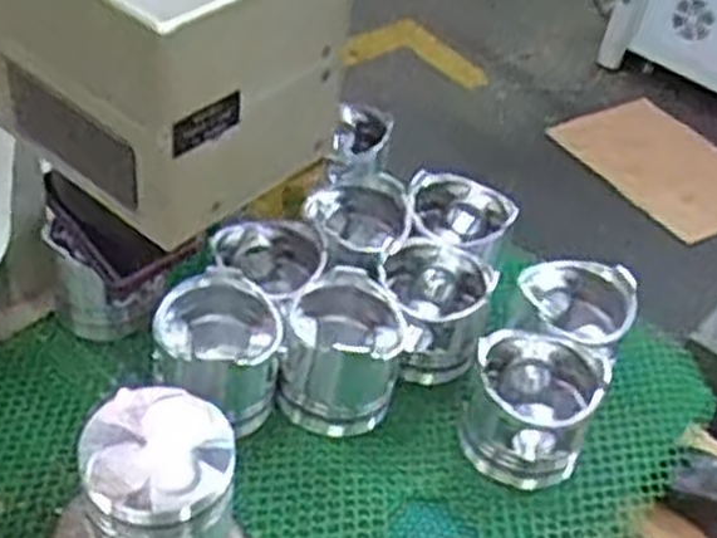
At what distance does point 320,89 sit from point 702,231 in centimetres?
231.7

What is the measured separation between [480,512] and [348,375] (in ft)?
0.45

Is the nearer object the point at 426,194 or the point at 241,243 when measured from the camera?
the point at 241,243

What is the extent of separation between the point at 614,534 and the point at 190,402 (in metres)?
0.35

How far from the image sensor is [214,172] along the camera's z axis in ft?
1.20

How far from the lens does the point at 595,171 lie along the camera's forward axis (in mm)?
2702

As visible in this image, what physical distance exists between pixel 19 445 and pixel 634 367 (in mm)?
488

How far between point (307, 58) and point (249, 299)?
0.38 meters

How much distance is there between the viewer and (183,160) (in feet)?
1.14

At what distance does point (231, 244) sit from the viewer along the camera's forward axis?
0.79 meters

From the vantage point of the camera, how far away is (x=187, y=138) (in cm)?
34.0

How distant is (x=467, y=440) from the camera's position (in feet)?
2.46

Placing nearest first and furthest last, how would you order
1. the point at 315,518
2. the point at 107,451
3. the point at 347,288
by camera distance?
the point at 107,451, the point at 315,518, the point at 347,288

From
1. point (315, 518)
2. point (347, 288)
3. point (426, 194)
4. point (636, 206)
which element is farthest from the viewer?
point (636, 206)

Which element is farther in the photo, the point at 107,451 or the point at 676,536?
the point at 676,536

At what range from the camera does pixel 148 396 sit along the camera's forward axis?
0.60 m

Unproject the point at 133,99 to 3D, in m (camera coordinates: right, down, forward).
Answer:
(-0.076, -0.057, 0.333)

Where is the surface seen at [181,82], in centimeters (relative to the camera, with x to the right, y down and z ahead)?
(-5.8, -6.1, 32.2)

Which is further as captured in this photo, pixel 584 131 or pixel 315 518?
pixel 584 131

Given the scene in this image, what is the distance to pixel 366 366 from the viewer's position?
2.331 feet

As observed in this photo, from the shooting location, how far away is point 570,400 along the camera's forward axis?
761 mm

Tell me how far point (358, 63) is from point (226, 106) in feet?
8.44

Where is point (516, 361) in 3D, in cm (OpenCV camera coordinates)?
(12.1, 7.0, 76.0)
